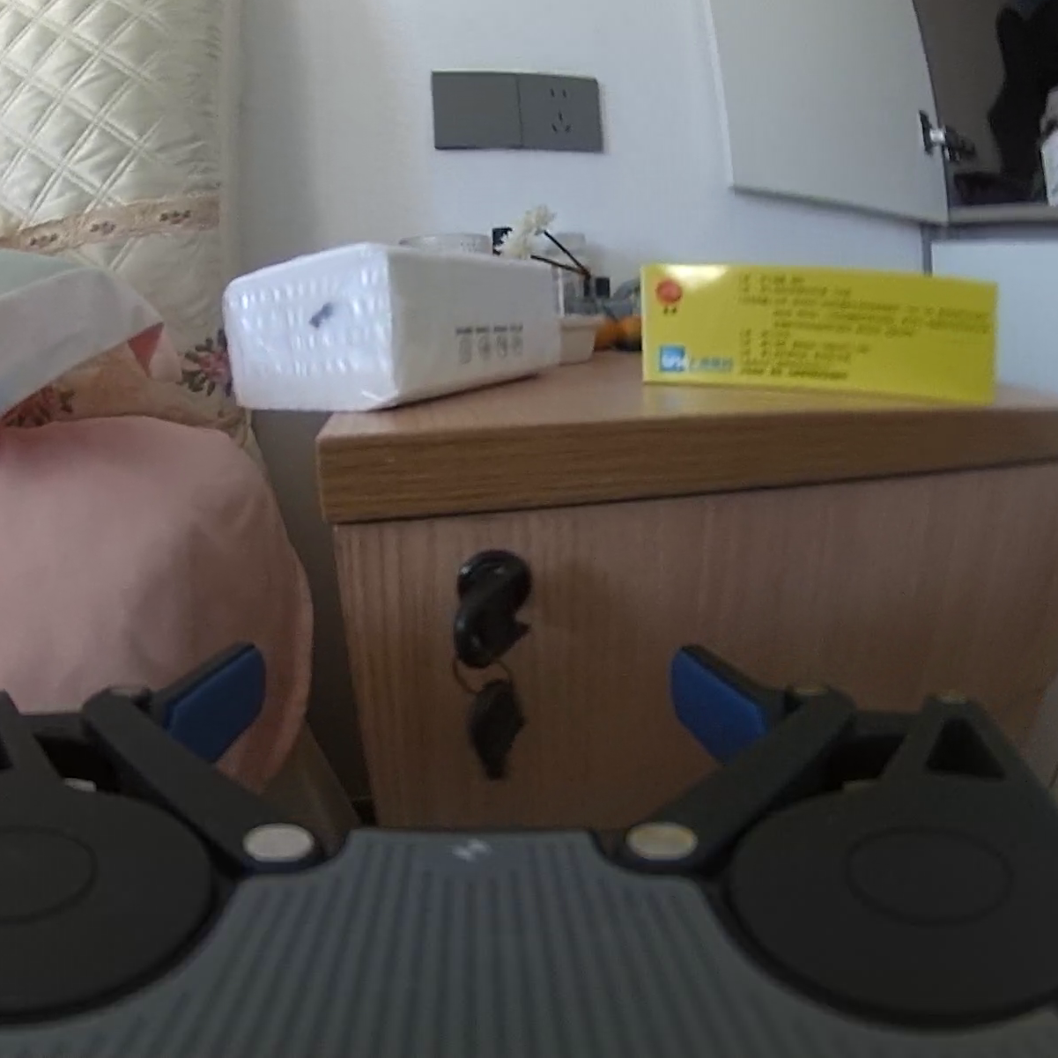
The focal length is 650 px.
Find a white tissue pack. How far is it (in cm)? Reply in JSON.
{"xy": [383, 321], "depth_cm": 20.8}
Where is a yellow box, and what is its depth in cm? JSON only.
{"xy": [820, 331], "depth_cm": 23.3}
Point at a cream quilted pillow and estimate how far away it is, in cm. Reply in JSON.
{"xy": [67, 107], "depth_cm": 37.3}
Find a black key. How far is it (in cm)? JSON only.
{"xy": [492, 604], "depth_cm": 17.4}
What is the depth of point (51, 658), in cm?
15.4
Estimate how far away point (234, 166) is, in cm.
47.3
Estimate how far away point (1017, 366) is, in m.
0.547
